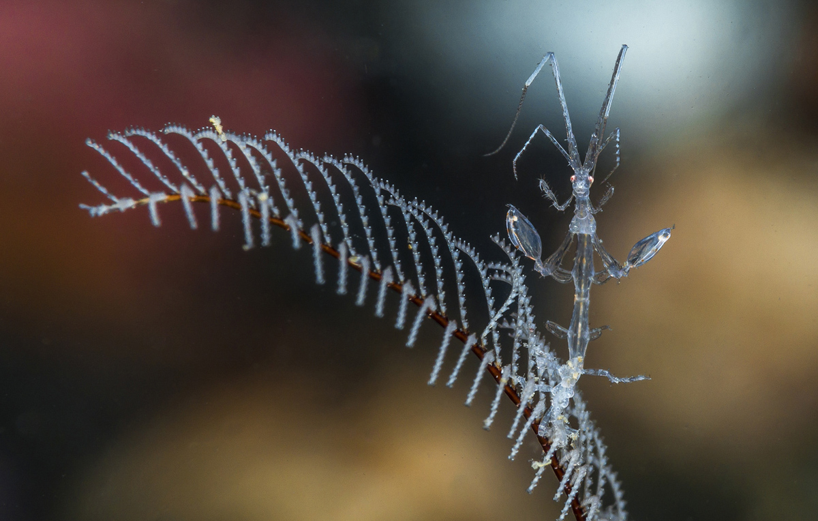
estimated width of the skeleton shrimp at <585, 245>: 0.8 centimeters
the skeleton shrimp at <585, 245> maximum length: 2.0 centimeters
